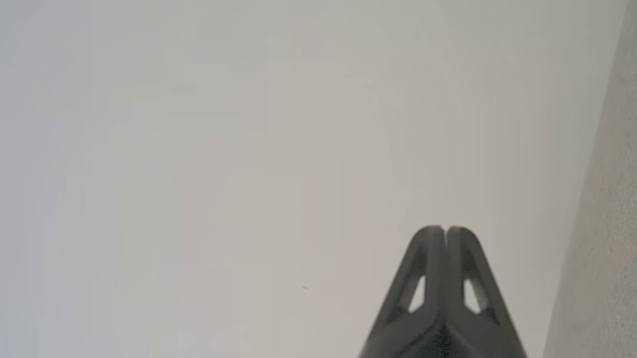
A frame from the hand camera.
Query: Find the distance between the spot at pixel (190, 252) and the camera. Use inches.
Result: Around 27.4 in.
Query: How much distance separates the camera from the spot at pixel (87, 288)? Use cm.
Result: Approximately 72.8 cm.
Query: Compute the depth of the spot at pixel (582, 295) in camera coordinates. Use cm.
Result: It's about 38.0 cm away.
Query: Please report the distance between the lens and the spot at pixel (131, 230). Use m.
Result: Somewhere near 0.686 m.
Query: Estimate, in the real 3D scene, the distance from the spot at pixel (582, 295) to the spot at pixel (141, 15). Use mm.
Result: Close to 476 mm.
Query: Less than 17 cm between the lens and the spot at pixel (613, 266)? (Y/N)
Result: N.
